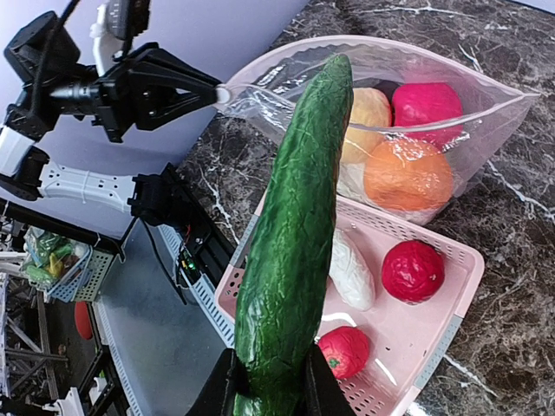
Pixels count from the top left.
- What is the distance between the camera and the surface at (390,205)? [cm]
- About 25.7 cm from the camera.
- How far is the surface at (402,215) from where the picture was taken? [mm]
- Depth: 288 mm.
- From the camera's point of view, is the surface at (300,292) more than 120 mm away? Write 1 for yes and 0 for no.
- 0
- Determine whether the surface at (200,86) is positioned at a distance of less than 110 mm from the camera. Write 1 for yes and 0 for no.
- 0
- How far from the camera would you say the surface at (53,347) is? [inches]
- Estimated at 103.3 in.
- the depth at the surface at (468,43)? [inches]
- Approximately 14.8 in.
